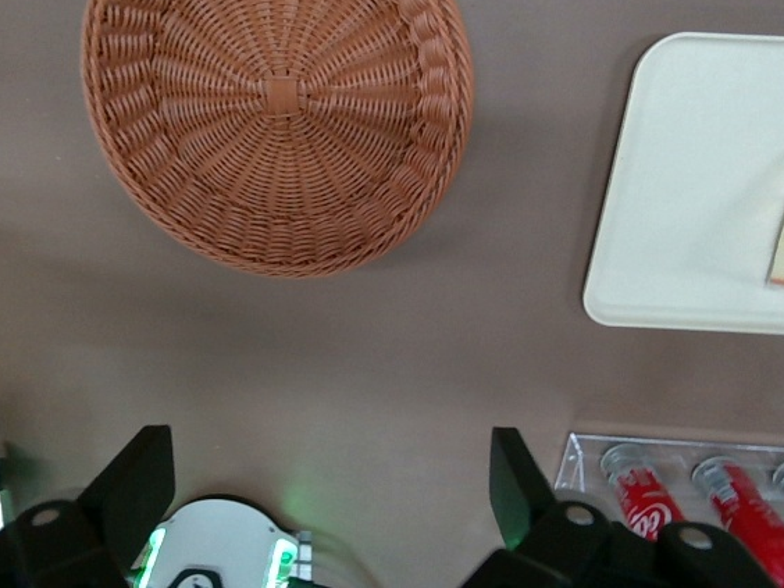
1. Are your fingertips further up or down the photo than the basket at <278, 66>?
Down.
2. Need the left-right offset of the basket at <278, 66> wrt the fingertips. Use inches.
Left 2.5 inches.
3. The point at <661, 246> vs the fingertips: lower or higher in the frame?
Higher.
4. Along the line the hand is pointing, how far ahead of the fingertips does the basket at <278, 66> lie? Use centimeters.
Around 29.5 centimeters.
